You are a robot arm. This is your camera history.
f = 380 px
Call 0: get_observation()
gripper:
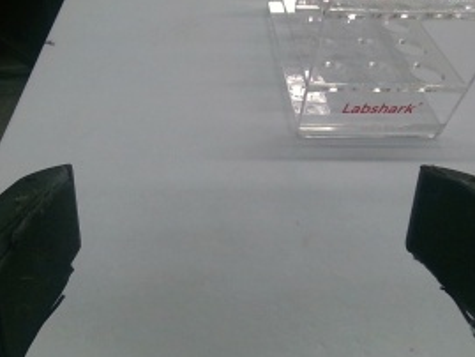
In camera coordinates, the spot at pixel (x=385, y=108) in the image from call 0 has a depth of 20.6 centimeters.
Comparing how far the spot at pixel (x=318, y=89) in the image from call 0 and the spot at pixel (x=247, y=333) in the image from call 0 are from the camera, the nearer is the spot at pixel (x=247, y=333) in the image from call 0.
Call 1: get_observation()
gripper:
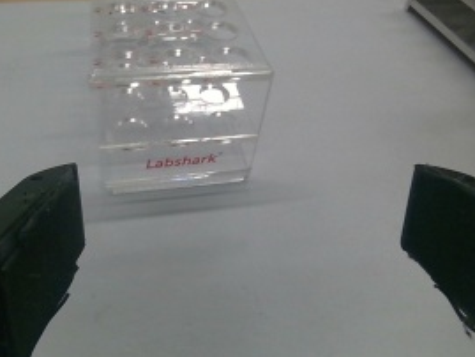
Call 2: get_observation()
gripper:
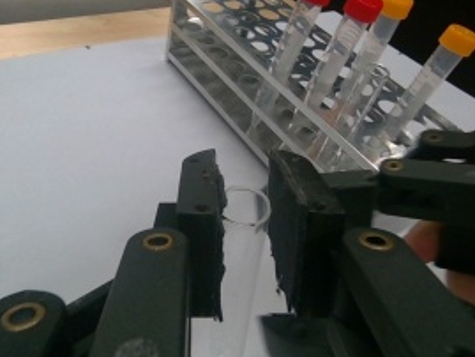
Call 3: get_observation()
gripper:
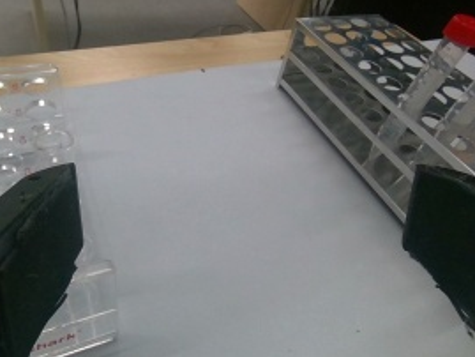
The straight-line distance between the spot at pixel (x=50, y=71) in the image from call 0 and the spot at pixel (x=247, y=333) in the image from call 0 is 20.9 centimeters.
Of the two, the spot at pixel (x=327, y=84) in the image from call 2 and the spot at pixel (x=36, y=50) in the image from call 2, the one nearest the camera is the spot at pixel (x=327, y=84) in the image from call 2.
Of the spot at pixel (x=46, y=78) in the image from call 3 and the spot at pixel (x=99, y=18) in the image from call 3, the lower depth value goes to the spot at pixel (x=46, y=78) in the image from call 3.
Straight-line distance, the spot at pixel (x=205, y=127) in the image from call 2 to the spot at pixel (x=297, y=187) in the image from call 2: 24.8 centimeters.
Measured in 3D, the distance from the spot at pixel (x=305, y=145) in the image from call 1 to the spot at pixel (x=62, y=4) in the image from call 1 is 25.7 centimeters.
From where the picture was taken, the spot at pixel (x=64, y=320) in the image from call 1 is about 15.6 centimeters away.
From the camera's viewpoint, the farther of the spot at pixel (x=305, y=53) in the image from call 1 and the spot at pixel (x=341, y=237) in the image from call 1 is the spot at pixel (x=305, y=53) in the image from call 1.
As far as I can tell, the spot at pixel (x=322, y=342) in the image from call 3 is 22.5 centimeters from the camera.
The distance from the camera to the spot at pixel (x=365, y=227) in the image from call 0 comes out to 18.0 centimeters.
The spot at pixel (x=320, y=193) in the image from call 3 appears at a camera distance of 30.9 centimeters.
